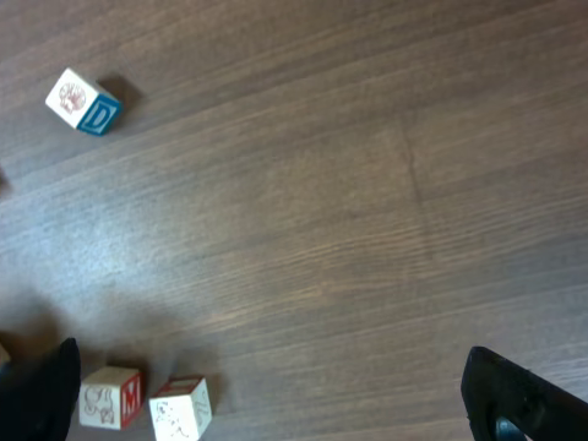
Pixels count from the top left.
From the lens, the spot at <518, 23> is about 25.6 cm away.
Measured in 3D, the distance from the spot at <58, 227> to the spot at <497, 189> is 31.2 cm.
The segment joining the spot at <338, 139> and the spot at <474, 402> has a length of 20.1 cm.
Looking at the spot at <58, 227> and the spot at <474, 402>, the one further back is the spot at <58, 227>.
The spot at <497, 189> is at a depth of 25.8 cm.
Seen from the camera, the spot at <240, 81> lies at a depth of 27.6 cm.
